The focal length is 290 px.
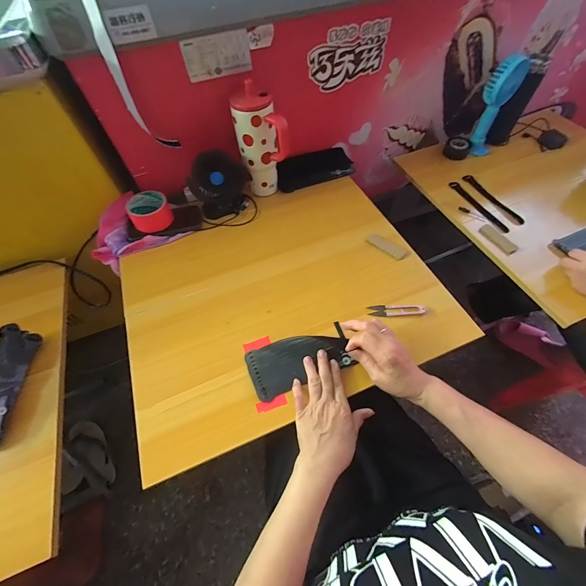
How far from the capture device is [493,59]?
0.74 m

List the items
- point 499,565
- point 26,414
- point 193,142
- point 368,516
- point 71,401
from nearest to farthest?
point 499,565, point 368,516, point 26,414, point 193,142, point 71,401

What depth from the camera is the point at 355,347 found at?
442 millimetres

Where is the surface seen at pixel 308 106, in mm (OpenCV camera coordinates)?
(36, -433, 663)

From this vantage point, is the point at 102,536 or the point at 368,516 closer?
the point at 368,516

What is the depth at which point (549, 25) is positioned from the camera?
2.381 feet

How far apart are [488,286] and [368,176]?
2.333 feet

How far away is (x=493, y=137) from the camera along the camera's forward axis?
0.89 meters

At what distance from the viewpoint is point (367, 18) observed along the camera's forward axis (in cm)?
58.7

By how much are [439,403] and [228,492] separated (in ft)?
2.50

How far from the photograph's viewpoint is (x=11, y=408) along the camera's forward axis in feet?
1.70

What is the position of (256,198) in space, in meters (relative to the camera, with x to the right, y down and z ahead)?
(-0.092, -0.240, 0.728)

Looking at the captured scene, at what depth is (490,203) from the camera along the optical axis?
721 mm

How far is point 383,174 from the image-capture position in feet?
3.00

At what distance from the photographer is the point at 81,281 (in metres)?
0.79

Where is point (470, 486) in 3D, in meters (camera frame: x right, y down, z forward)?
(0.284, 0.310, 0.458)

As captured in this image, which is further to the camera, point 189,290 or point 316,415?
point 189,290

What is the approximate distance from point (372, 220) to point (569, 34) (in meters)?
0.73

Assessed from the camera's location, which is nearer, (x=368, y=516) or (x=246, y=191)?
(x=368, y=516)

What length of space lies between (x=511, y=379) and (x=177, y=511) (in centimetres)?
114.2

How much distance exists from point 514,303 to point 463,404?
97.7 centimetres

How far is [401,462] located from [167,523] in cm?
76.5

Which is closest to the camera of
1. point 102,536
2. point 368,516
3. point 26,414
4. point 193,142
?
point 368,516
